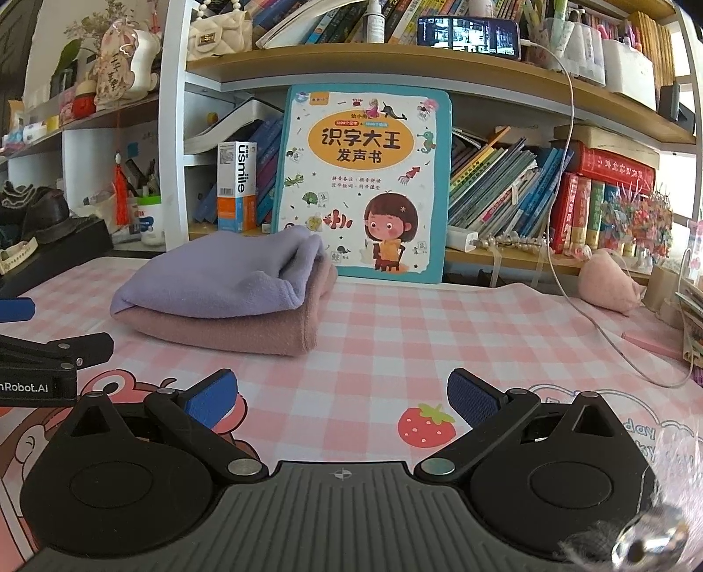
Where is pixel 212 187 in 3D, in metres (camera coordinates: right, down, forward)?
(-0.229, -0.190, 0.541)

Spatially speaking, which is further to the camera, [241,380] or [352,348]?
[352,348]

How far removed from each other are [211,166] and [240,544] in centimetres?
61.4

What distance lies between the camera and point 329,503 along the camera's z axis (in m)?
0.05

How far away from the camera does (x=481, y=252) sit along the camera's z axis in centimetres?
44.1

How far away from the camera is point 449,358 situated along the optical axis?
265mm

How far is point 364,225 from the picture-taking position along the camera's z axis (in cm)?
43.3

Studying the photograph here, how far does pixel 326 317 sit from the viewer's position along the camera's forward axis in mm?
331

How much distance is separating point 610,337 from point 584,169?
0.32 metres

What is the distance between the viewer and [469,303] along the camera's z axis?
1.209 feet

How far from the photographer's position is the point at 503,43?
315mm

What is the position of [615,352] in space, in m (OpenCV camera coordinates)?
(0.295, 0.064, 0.254)

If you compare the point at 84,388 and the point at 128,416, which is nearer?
the point at 128,416

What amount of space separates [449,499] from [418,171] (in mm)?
428

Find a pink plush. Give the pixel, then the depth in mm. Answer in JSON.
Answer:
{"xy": [610, 281], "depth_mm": 342}

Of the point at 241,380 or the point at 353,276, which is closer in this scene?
the point at 241,380

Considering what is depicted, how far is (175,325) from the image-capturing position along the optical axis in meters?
0.26

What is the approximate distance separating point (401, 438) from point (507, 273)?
34.4cm

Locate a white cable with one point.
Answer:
(615,352)
